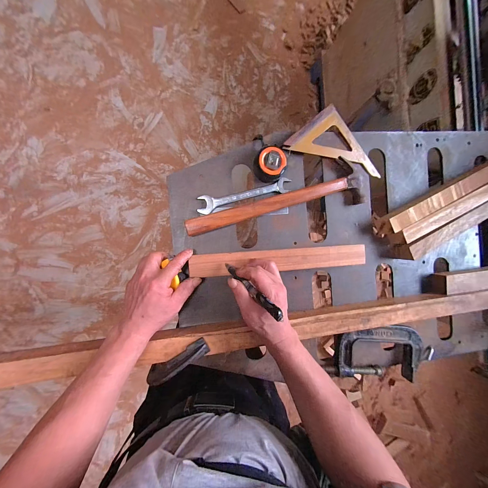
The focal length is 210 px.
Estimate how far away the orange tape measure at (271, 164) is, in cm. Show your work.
Edge pixels: (271, 145), (271, 182)
Physical size across the view ≈ 7.0 cm
Size in the image = 182 - 145 = 37 px
Distance from the camera = focal length · physical size / size in the image = 210 · 7.0 / 37 = 39.7 cm
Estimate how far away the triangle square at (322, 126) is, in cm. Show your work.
Edge pixels: (329, 105), (378, 178)
Physical size across the view ≈ 18.1 cm
Size in the image = √((378 - 329)² + (178 - 105)²) = 88 px
Distance from the camera = focal length · physical size / size in the image = 210 · 18.1 / 88 = 43.2 cm
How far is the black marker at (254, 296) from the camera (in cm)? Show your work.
Edge pixels: (225, 267), (283, 319)
Physical size across the view ≈ 12.0 cm
Size in the image = √((283 - 225)² + (319 - 267)²) = 78 px
Distance from the camera = focal length · physical size / size in the image = 210 · 12.0 / 78 = 32.3 cm
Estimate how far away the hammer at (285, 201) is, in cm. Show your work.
Edge pixels: (184, 222), (360, 171)
Physical size across the view ≈ 35.7 cm
Size in the image = √((360 - 184)² + (222 - 171)²) = 183 px
Distance from the camera = focal length · physical size / size in the image = 210 · 35.7 / 183 = 41.0 cm
